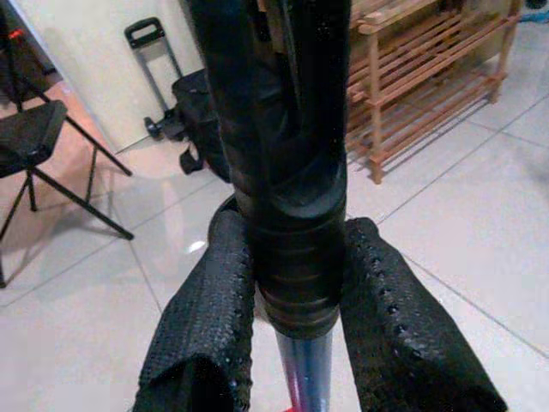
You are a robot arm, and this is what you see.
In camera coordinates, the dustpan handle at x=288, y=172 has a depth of 0.07 m.
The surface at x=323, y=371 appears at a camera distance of 0.13 m.
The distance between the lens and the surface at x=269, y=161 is 0.07 m.
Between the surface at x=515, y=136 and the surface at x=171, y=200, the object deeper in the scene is the surface at x=171, y=200.
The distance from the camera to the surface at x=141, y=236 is 1.10 m.
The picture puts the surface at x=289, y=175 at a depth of 0.07 m.
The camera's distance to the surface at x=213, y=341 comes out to 0.06 m.
